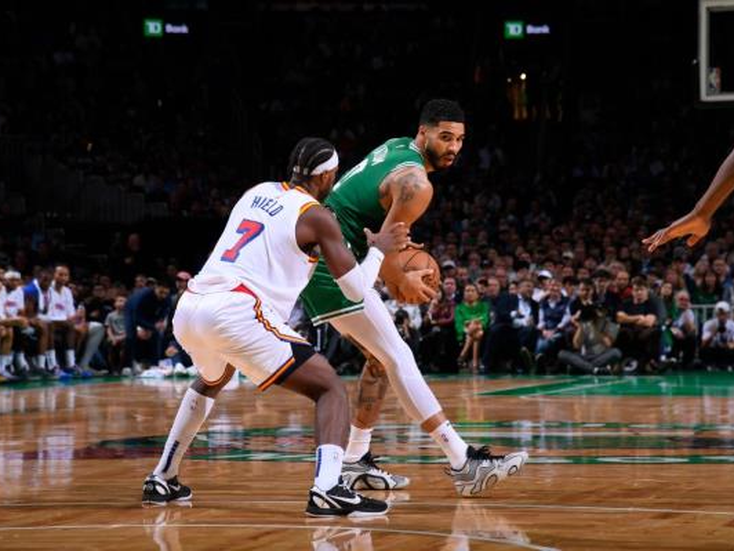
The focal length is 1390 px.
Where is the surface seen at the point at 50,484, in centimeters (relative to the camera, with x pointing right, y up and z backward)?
(-188, -123, -825)

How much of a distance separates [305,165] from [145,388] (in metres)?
11.8

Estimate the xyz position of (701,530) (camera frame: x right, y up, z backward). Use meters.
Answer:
(1.47, -1.12, -6.10)

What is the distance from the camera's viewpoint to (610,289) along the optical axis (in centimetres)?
2109

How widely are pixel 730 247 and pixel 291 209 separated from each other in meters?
17.6

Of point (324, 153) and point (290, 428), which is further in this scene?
point (290, 428)

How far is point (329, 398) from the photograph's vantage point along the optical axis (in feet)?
22.6

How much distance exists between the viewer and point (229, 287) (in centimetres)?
698

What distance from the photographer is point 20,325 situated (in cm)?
2116

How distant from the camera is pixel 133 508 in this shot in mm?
7163

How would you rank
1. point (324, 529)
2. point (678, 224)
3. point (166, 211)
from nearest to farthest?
point (678, 224) < point (324, 529) < point (166, 211)

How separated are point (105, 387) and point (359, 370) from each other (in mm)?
4925

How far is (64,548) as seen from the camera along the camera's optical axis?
231 inches

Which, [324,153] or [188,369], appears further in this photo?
[188,369]

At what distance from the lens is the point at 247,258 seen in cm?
704

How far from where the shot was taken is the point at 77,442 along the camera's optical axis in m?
10.9

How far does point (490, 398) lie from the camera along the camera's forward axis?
15668 millimetres

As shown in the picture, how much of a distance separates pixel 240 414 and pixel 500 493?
20.5ft

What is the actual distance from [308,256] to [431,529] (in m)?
1.58

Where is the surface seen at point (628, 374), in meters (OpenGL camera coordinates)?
(3.93, -1.49, -20.83)

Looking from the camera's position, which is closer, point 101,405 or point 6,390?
point 101,405

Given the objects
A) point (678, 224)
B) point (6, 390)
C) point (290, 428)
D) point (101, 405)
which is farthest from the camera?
point (6, 390)

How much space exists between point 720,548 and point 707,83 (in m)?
13.4
